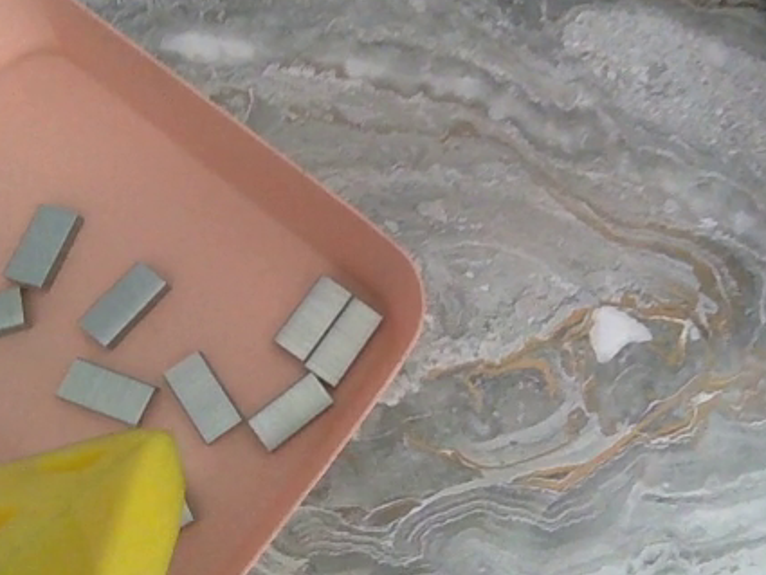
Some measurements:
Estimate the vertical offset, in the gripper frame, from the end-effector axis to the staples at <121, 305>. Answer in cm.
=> down 5.1 cm
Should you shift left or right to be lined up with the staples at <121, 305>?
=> left
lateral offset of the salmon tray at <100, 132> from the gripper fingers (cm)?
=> left 13.0 cm
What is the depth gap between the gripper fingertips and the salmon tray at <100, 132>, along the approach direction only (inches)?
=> about 6.2 in
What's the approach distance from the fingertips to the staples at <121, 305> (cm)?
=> about 11.5 cm
